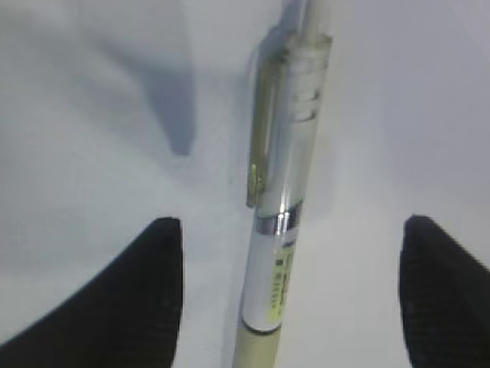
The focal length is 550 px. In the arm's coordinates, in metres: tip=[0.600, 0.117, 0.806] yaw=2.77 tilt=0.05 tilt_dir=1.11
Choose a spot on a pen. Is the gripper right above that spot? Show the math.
Pen: pixel (289, 78)
Spot straight below the gripper: (291, 208)
Gap right in the picture ≈ -0.001 m
Gap up in the picture ≈ 0.034 m
Picture right, in the arm's axes = (cos(yaw), sin(yaw)) = (cos(2.77), sin(2.77)) = (-0.932, 0.363)
Picture up, in the arm's axes = (-sin(yaw), cos(yaw)) = (-0.363, -0.932)
Move = gap right · picture right + gap up · picture up = -0.001 · (-0.932, 0.363) + 0.034 · (-0.363, -0.932) = (-0.011, -0.032) m
Goal = tip + move = (0.600, 0.117) + (-0.011, -0.032) = (0.589, 0.085) m
Length of the move = √((-0.011)² + (-0.032)²) = 0.034 m
Lined up (within 0.02 m)? 0.034 ≥ 0.02, so no
